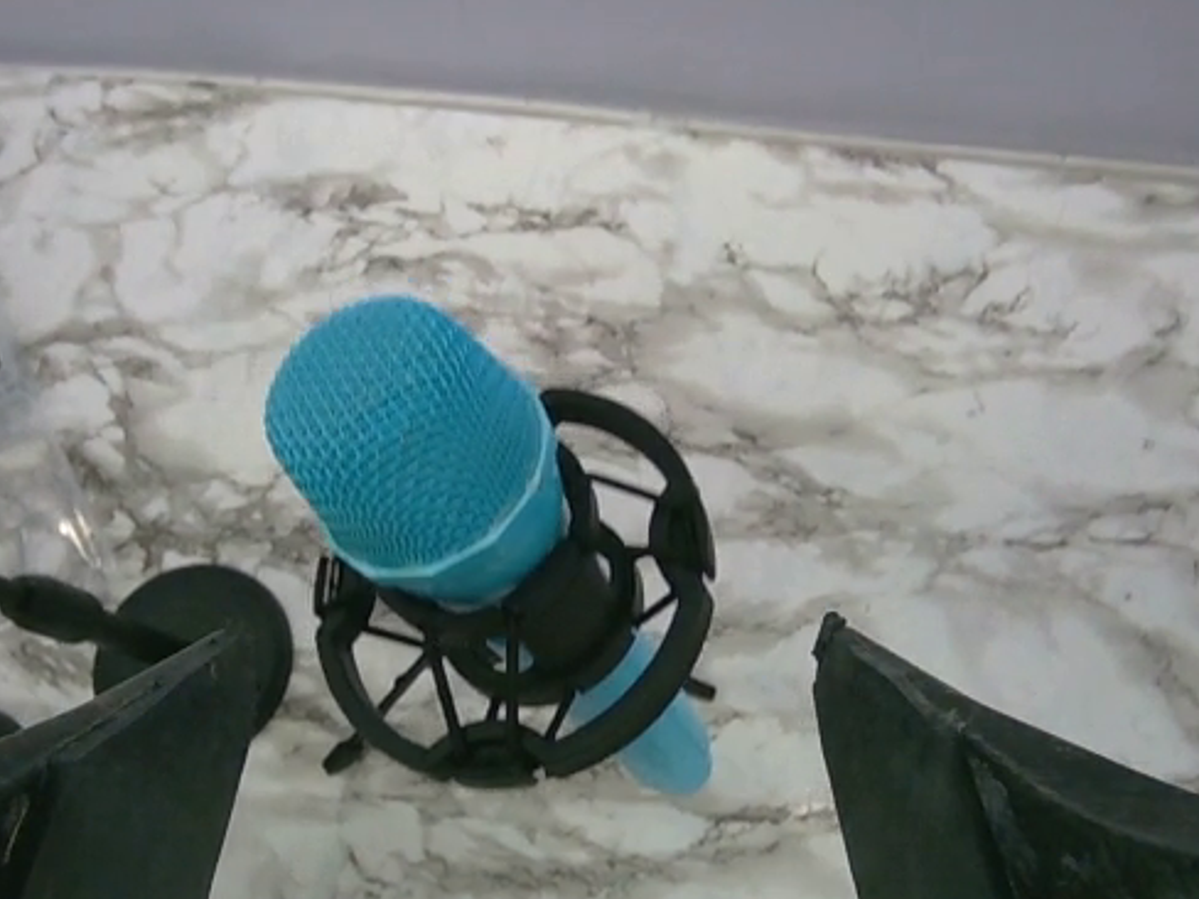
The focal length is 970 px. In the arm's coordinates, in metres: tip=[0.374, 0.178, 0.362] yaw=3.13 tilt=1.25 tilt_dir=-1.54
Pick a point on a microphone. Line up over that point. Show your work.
Microphone: at (421, 450)
Spot straight below the gripper: (577, 713)
Error right in the image ≈ -0.019 m
Error up in the image ≈ 0.035 m
Image right, in the arm's axes = (cos(yaw), sin(yaw)) = (cos(3.13), sin(3.13)) = (-1.000, 0.012)
Image up, in the arm's axes = (-sin(yaw), cos(yaw)) = (-0.012, -1.000)
Move = error right × image right + error up × image up = -0.019 × (-1.000, 0.012) + 0.035 × (-0.012, -1.000) = (0.019, -0.035) m
Target = tip + move = (0.374, 0.178) + (0.019, -0.035) = (0.393, 0.143) m
Length of the move = √(0.019² + (-0.035)²) = 0.040 m
Already lined up (within 0.02 m)? 0.040 ≥ 0.02, so no
